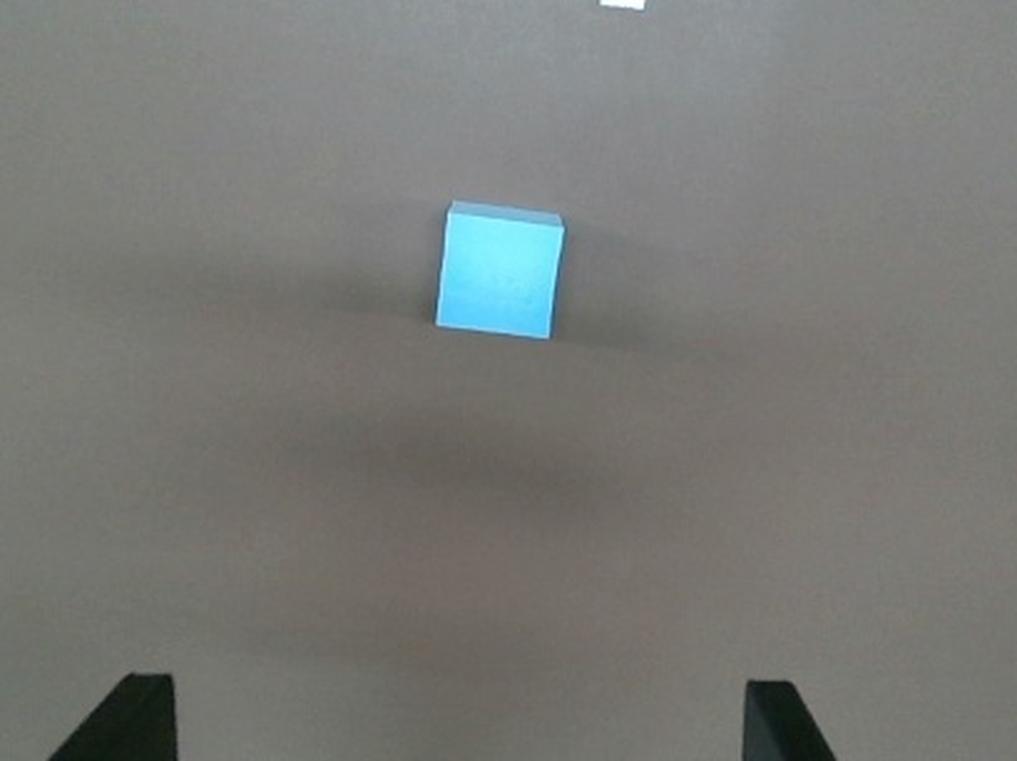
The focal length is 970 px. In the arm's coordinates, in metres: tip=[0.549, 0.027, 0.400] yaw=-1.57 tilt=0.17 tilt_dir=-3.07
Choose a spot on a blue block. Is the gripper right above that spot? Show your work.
Blue block: at (503, 249)
Spot straight below the gripper: (496, 272)
Offset right in the image ≈ 0.004 m
Offset up in the image ≈ 0.012 m
Image right, in the arm's axes = (cos(yaw), sin(yaw)) = (cos(-1.57), sin(-1.57)) = (0.001, -1.000)
Image up, in the arm's axes = (-sin(yaw), cos(yaw)) = (1.000, 0.001)
Move = offset right * image right + offset up * image up = 0.004 * (0.001, -1.000) + 0.012 * (1.000, 0.001) = (0.012, -0.004) m
Target = tip + move = (0.549, 0.027) + (0.012, -0.004) = (0.561, 0.023) m
Distance to move = sqrt(0.012^2 + (-0.004)^2) = 0.013 m
Lined up (within 0.02 m)? 0.013 < 0.02, so yes
